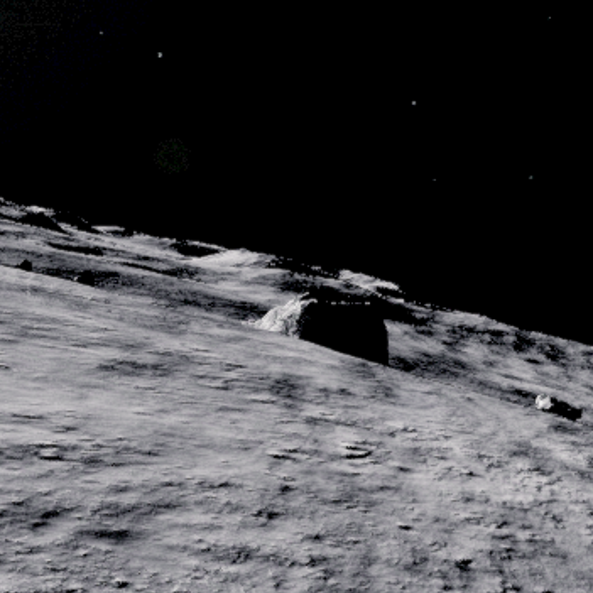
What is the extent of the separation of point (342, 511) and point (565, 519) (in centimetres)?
820

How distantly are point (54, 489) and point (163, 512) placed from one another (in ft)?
7.03

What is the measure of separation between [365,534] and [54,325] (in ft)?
71.7

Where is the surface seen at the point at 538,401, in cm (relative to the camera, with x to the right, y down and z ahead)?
(1930, 843, 4479)

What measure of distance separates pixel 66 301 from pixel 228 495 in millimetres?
29401

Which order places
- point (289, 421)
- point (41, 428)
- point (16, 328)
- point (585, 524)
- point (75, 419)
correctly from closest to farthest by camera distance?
1. point (41, 428)
2. point (75, 419)
3. point (585, 524)
4. point (289, 421)
5. point (16, 328)

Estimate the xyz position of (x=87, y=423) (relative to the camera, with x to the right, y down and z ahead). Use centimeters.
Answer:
(-579, 350, 1487)

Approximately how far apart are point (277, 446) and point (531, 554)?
290 inches

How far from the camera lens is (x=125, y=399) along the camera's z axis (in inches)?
719

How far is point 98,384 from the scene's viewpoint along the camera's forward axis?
63.5ft

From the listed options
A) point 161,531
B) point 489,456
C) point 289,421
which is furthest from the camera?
point 489,456

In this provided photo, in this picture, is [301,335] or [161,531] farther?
[301,335]

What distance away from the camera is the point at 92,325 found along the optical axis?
102 ft

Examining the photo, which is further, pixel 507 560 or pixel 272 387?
pixel 272 387

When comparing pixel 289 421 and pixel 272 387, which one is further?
pixel 272 387

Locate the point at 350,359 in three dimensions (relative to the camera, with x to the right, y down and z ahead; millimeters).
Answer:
(4457, 5326, 46330)

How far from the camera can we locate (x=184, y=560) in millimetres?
9278

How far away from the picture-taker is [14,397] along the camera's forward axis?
50.7 feet

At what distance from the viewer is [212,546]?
9.97m

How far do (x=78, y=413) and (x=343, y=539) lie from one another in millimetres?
8411

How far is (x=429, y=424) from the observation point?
1061 inches

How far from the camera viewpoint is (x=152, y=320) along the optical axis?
39.0 metres

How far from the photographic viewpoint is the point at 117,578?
8.26 metres
